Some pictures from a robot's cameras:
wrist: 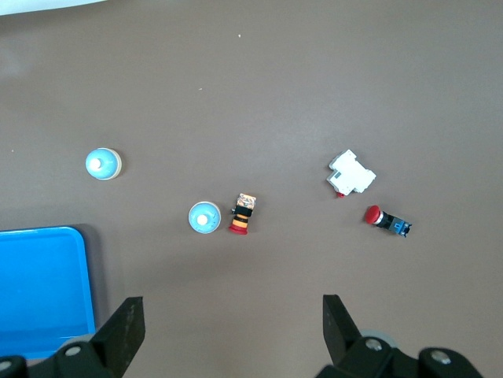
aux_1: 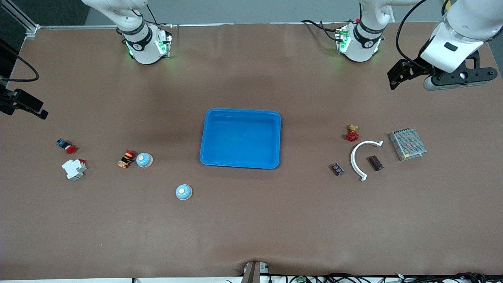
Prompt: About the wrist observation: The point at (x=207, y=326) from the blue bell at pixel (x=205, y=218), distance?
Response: 237 millimeters

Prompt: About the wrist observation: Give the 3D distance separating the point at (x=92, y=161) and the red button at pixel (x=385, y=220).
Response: 566 millimeters

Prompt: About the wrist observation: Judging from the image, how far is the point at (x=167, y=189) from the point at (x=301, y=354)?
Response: 440 millimeters

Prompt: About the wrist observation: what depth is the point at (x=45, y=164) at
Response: 617 millimeters

